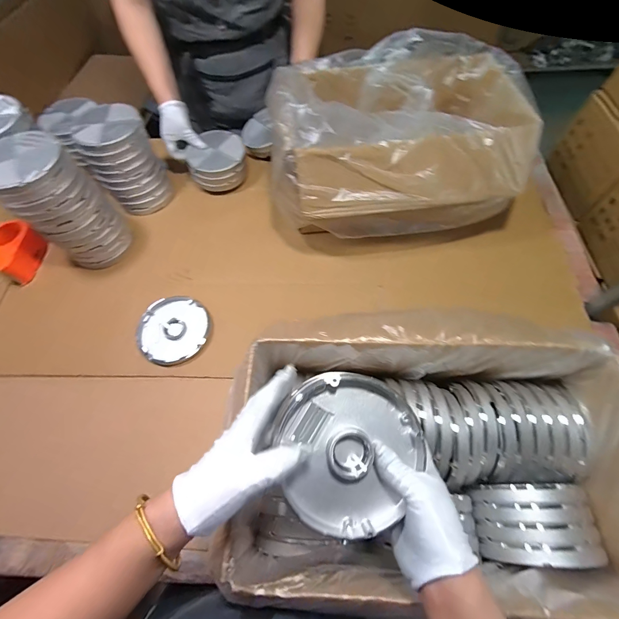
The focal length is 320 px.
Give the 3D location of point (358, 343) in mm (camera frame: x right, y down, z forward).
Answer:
(61, 43, 401)

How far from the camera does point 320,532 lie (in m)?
0.283

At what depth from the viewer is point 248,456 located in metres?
0.271

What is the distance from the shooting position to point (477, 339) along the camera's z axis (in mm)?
397

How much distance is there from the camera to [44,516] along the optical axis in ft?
2.011

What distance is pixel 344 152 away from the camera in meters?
0.533

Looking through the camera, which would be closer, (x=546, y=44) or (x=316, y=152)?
(x=316, y=152)

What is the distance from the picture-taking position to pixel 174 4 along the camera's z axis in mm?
654

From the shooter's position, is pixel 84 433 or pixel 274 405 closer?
pixel 274 405

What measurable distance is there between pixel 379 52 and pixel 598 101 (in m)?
0.551

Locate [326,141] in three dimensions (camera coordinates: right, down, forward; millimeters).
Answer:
(28, -276, 527)

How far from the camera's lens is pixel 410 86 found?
2.075 feet

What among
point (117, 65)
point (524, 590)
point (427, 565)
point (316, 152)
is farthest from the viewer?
point (117, 65)

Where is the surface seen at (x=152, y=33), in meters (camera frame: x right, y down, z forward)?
(-0.332, -0.585, 0.681)

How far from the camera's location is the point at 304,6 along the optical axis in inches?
28.21

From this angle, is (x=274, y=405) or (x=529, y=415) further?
(x=529, y=415)

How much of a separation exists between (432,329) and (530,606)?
10.88 inches

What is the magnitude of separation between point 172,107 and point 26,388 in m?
0.637

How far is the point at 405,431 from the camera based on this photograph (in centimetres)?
31.6

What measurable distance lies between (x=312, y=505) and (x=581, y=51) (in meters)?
2.248

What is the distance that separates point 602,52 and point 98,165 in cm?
212.9

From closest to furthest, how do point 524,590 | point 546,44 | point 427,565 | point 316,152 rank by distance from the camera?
1. point 427,565
2. point 524,590
3. point 316,152
4. point 546,44

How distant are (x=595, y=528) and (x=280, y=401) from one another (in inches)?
15.87
